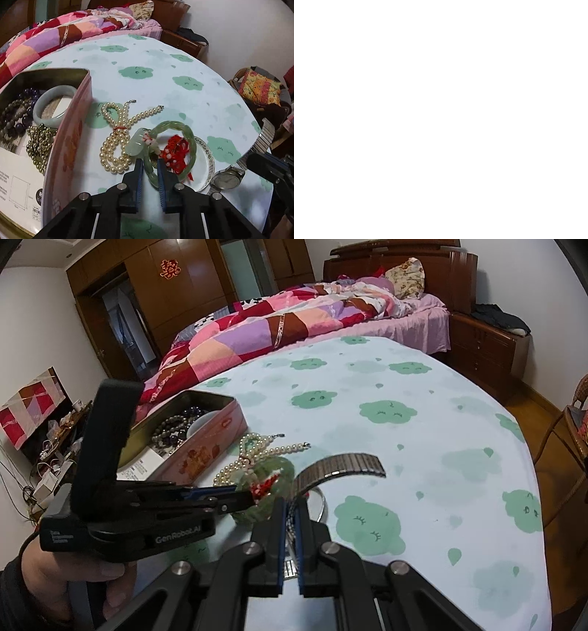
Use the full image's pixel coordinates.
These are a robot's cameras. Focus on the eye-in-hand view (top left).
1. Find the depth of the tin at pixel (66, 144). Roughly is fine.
4 inches
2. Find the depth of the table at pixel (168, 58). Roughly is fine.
11 inches
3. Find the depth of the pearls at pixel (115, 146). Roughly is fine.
5 inches
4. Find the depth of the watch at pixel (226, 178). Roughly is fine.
4 inches
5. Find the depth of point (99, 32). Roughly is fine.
30 inches
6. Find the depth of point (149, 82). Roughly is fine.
8 inches
